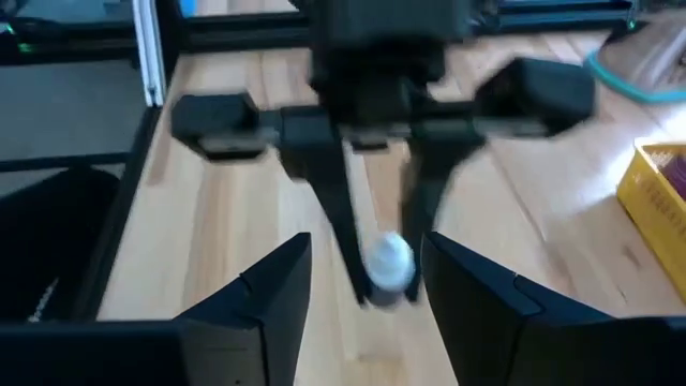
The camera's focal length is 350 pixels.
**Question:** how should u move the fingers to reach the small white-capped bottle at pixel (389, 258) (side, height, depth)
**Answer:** right by 0.009m, down by 0.017m, forward by 0.024m

